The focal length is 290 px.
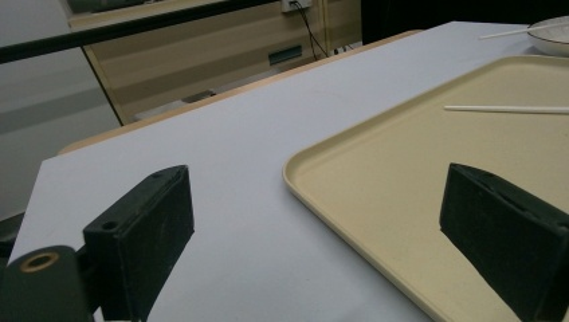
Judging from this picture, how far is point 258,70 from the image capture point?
5.050 feet

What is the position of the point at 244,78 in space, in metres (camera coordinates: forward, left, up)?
(1.518, 0.208, 0.431)

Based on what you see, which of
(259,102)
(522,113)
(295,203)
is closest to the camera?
(295,203)

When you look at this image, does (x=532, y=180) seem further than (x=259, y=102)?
No

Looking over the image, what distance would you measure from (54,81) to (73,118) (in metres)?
0.155

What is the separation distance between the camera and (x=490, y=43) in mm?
479

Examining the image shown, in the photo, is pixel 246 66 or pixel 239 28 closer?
pixel 239 28

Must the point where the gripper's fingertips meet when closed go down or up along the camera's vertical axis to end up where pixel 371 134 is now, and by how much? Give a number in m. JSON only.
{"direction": "up", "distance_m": 0.034}

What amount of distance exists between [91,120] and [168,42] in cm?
46.4

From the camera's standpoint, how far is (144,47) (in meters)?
1.230

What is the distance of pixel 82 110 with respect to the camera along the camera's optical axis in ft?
3.903

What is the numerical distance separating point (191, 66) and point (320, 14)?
740mm

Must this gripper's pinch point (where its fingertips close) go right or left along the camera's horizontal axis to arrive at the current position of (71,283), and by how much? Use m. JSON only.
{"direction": "left", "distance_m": 0.048}

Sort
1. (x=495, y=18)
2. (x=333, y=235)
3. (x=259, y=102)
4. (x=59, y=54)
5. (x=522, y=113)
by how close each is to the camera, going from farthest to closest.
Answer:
(x=59, y=54), (x=495, y=18), (x=259, y=102), (x=522, y=113), (x=333, y=235)

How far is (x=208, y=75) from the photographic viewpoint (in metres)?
1.422

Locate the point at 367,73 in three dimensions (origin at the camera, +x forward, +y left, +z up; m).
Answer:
(0.451, -0.127, 0.137)

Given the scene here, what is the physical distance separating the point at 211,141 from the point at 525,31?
0.465 m

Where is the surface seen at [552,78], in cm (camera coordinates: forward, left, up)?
(33.2, -30.7, 9.5)

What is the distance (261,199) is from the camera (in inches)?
9.42

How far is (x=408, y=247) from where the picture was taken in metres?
0.176

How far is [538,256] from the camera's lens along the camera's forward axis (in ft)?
0.211

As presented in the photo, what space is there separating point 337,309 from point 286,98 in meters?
0.311

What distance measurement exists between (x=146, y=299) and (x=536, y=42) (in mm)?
508

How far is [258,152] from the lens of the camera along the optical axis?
30.3cm

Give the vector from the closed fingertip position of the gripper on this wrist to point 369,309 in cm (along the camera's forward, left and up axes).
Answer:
(3.8, -3.5, -7.0)

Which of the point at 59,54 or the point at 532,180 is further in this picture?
the point at 59,54

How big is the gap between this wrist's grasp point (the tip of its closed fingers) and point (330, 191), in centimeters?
12.2
